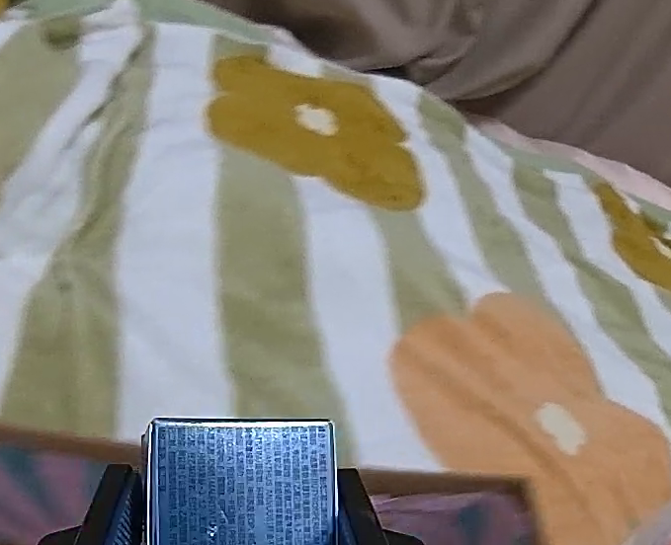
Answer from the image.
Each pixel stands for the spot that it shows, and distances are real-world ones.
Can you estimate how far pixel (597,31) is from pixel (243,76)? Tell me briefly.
About 67.6 cm apart.

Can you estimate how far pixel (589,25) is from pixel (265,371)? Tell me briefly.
About 91.2 cm apart.

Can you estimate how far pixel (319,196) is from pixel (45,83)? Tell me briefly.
About 25.2 cm apart.

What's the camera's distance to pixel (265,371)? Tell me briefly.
Approximately 37.7 cm.

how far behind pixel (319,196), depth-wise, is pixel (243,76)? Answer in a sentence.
My estimate is 14.7 cm.

